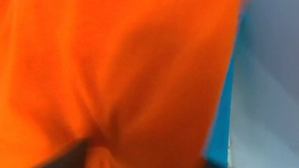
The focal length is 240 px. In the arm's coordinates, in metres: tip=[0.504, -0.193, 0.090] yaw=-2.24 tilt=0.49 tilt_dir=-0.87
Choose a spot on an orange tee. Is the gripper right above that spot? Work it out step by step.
Orange tee: at (117, 54)
Going straight down, the gripper lands at: (131, 141)
Offset right in the picture ≈ -0.007 m
Offset up in the picture ≈ 0.052 m
Picture right, in the arm's axes = (cos(yaw), sin(yaw)) = (cos(-2.24), sin(-2.24)) = (-0.620, -0.784)
Picture up, in the arm's axes = (-sin(yaw), cos(yaw)) = (0.784, -0.620)
Move = offset right × picture right + offset up × picture up = -0.007 × (-0.620, -0.784) + 0.052 × (0.784, -0.620) = (0.045, -0.027) m
Target = tip + move = (0.504, -0.193) + (0.045, -0.027) = (0.549, -0.220) m
Distance to move = √(0.045² + (-0.027)²) = 0.052 m
Lined up (within 0.02 m)? 0.052 ≥ 0.02, so no
